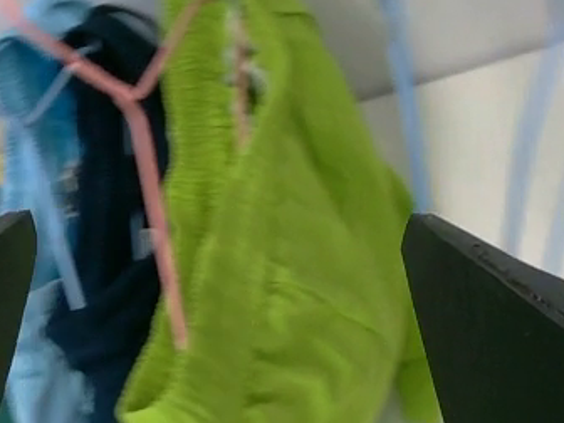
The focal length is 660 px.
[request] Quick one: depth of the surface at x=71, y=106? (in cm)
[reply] 46.5 cm.
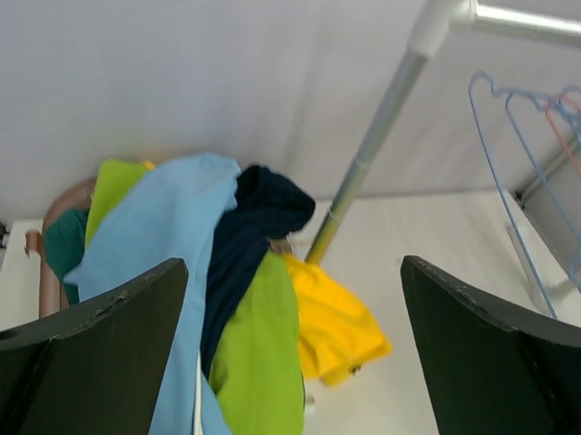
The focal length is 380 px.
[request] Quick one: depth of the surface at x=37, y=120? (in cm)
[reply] 53.3 cm.
